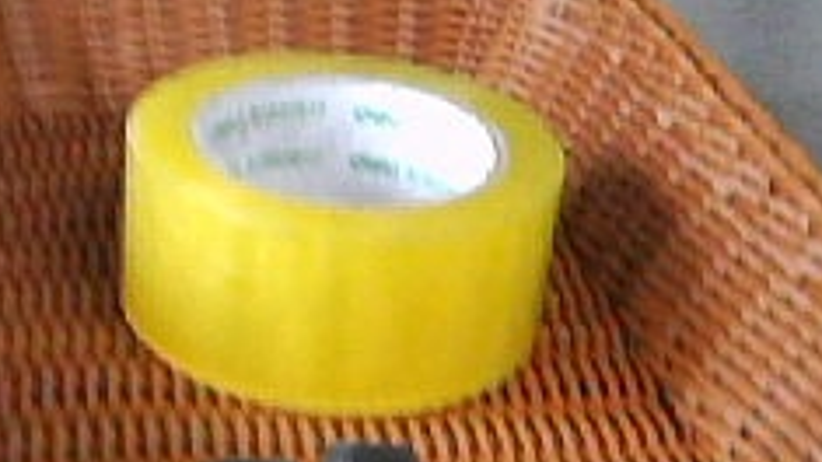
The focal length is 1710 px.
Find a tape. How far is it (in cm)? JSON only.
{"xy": [341, 215], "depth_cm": 39.6}
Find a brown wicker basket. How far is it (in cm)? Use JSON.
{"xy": [760, 460], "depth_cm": 38.9}
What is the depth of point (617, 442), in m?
0.410
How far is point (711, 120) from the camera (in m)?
0.462
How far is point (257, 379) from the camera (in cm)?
41.2
